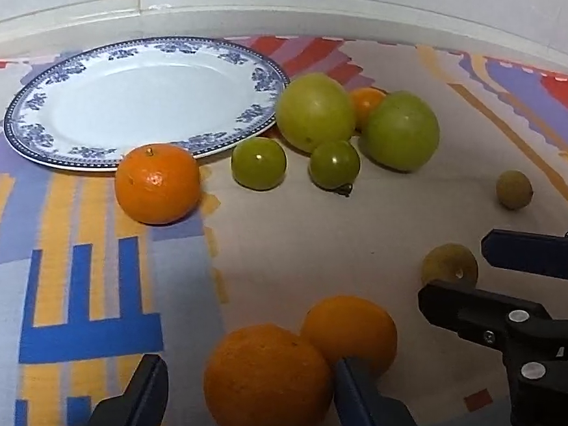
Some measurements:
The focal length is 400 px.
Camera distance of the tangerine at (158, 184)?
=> Approx. 0.174 metres
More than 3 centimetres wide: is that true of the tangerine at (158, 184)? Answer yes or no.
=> Yes
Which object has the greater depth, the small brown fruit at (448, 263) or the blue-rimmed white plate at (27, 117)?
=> The blue-rimmed white plate
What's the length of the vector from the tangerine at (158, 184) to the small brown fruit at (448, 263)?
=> Approx. 0.133 metres
